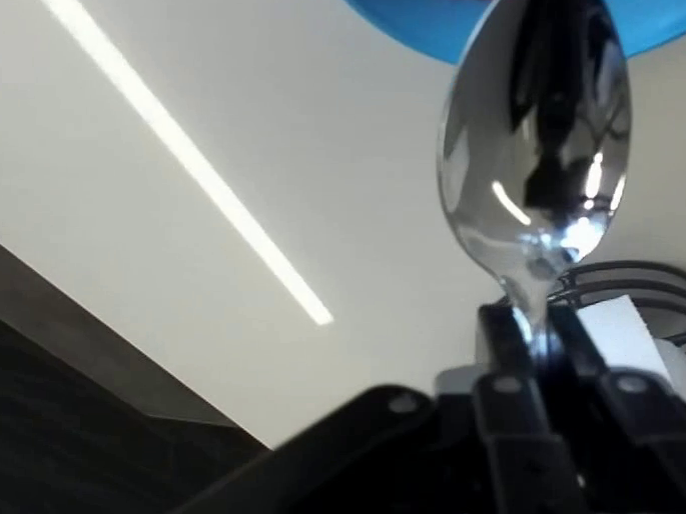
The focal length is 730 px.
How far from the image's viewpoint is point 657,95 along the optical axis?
0.356 metres

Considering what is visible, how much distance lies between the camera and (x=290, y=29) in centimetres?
32.3

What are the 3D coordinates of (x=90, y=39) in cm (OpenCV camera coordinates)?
(-10.7, -9.3, 32.5)

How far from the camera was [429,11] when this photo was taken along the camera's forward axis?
0.249m

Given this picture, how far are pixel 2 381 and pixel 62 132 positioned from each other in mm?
2452

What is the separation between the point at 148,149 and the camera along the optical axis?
37.7cm

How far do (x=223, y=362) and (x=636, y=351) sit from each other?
29.3cm

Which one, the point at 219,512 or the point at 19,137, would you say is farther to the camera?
the point at 19,137

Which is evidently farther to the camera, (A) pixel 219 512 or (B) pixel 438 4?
(B) pixel 438 4

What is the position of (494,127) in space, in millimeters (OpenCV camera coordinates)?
(31, -26, 148)

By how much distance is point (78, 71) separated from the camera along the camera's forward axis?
1.111ft

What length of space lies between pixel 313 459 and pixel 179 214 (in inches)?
12.89

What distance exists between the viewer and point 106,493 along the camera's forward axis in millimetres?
3266

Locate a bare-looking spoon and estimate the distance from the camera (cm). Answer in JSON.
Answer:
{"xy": [537, 122], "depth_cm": 14.4}

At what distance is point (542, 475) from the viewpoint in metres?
0.092

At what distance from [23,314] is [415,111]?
7.175 feet

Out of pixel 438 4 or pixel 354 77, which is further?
pixel 354 77

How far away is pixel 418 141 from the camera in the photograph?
377 millimetres
